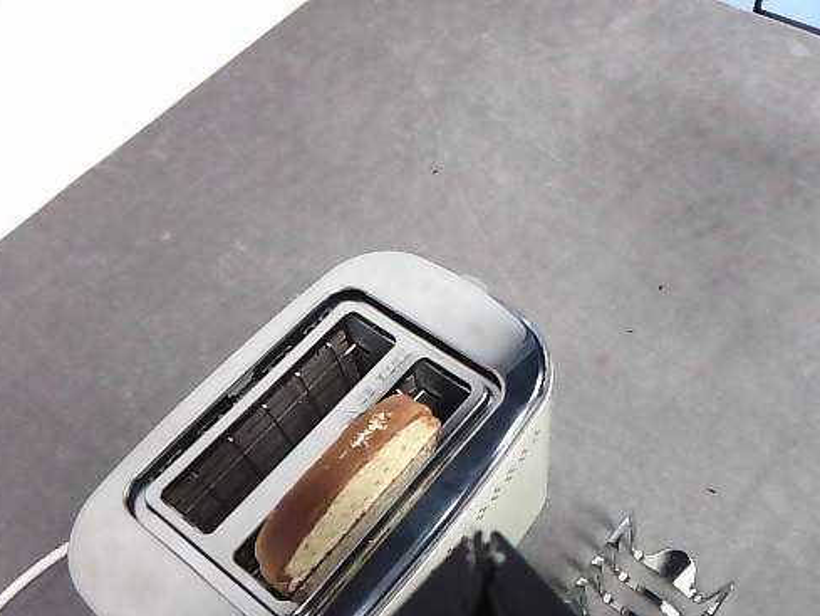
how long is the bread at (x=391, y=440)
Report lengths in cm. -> About 9.9 centimeters.
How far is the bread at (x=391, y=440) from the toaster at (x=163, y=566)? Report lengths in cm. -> About 13.0 centimeters.
